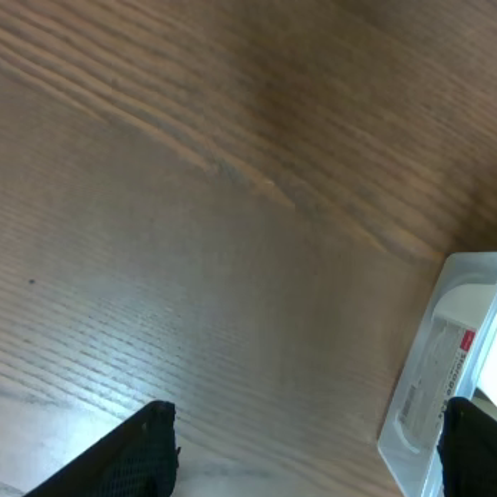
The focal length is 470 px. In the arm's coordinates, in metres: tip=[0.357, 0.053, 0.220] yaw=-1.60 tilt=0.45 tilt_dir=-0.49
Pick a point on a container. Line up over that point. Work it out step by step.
Container: pixel (449, 351)
Where the gripper would land: (225, 289)
Offset right in the image ~ 0.133 m
Offset up in the image ~ -0.033 m
Image right, in the arm's axes = (cos(yaw), sin(yaw)) = (cos(-1.60), sin(-1.60)) = (-0.029, -1.000)
Image up, in the arm's axes = (-sin(yaw), cos(yaw)) = (1.000, -0.029)
Move = offset right * image right + offset up * image up = 0.133 * (-0.029, -1.000) + (-0.033) * (1.000, -0.029) = (-0.037, -0.132) m
Target = tip + move = (0.357, 0.053) + (-0.037, -0.132) = (0.320, -0.079) m
Distance to move = sqrt((-0.037)**2 + (-0.132)**2) = 0.137 m
Lined up already (within 0.02 m)? 0.137 >= 0.02, so no
